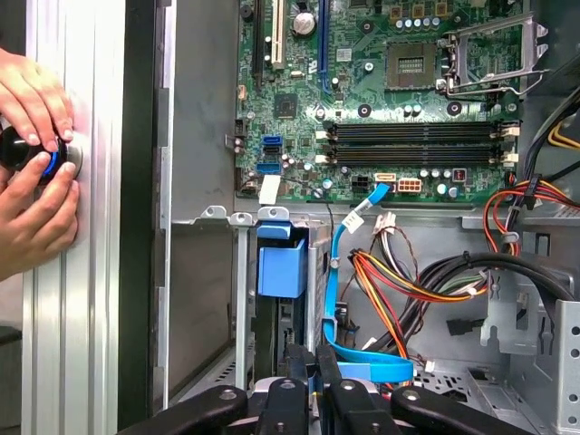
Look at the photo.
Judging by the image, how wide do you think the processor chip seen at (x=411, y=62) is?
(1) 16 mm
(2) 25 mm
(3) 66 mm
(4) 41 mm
4
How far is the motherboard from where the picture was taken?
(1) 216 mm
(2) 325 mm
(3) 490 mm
2
